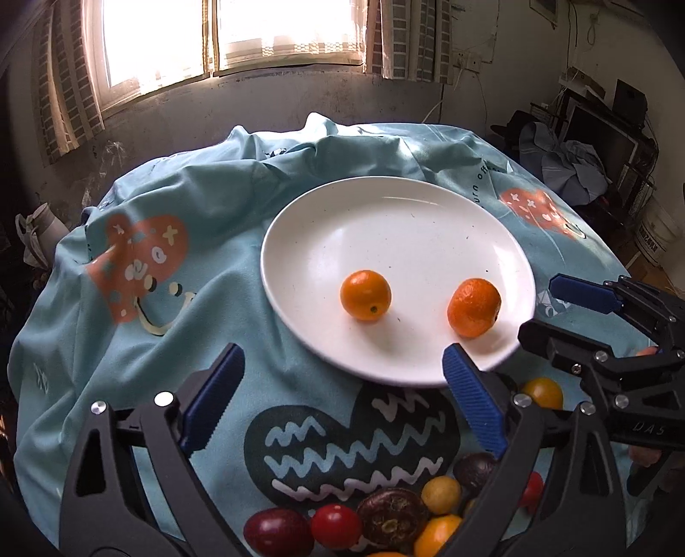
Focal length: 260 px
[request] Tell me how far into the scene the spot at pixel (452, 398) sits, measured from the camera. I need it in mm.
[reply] about 165 mm
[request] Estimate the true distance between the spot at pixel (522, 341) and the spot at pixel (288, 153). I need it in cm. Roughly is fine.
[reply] about 33 cm
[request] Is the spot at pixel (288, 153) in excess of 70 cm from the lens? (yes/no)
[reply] no
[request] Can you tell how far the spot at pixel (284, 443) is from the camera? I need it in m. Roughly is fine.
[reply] about 0.14 m
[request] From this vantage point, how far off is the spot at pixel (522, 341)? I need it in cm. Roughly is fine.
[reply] about 11 cm
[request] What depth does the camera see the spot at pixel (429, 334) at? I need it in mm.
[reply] about 195 mm
